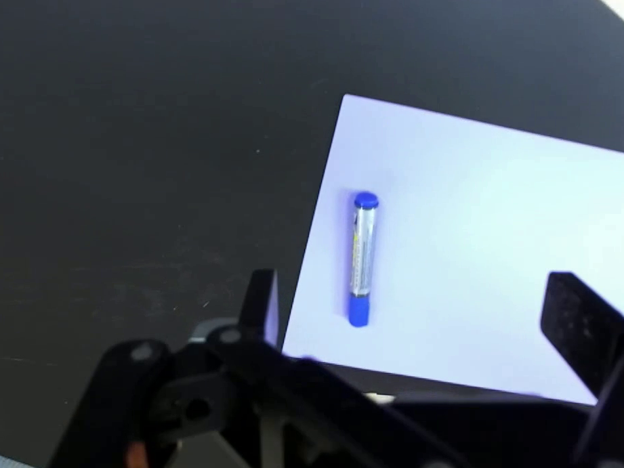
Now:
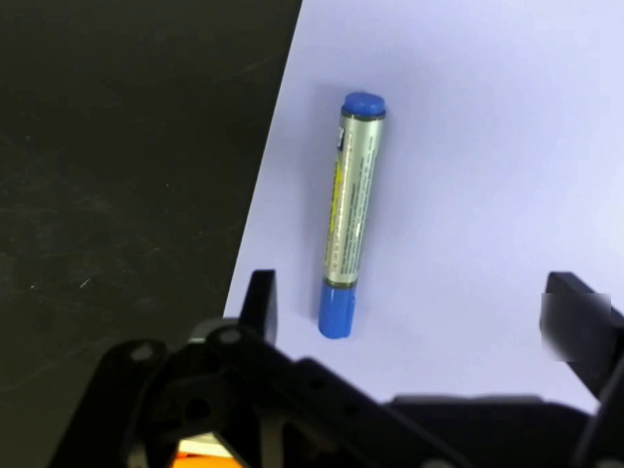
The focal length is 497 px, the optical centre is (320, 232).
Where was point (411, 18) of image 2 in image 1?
[389, 154]
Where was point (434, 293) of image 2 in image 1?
[417, 297]
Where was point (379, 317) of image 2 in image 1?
[385, 314]
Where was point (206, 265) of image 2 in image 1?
[279, 289]
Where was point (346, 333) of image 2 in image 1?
[366, 323]
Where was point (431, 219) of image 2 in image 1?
[411, 254]
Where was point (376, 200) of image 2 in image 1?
[378, 246]
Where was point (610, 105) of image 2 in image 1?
[504, 188]
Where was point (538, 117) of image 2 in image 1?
[465, 197]
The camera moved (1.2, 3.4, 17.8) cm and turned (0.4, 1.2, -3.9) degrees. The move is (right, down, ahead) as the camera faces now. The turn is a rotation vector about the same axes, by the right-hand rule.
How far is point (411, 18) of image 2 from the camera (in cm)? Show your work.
In image 1: (389, 154)
Lens distortion: small
Without the rotation = (389, 154) rotated by (-0.4, -1.2, 3.9) degrees = (383, 162)
Disparity in y = 162 - 18 = 144 px
Pixels from centre = 162 - 232 = -70 px
Depth = (focal length × move down - pixels from centre × move ahead) / disparity = (497 × 3.4 - (-70) × 17.8) / 144 = (1689.8 - (-1246)) / 144 = 2935.8 / 144 = 20.4 cm
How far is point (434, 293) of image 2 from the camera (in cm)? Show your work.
In image 1: (417, 297)
Lens distortion: small
Without the rotation = (417, 297) rotated by (-0.4, -1.2, 3.9) degrees = (402, 306)
Disparity in x = 402 - 434 = -32 px
Pixels from centre = 402 - 320 = 82 px
Depth = (focal length × move right - pixels from centre × move ahead) / disparity = (497 × 1.2 - 82 × 17.8) / (-32) = (596.4 - 1459.6) / (-32) = -863.2 / (-32) = 27.0 cm
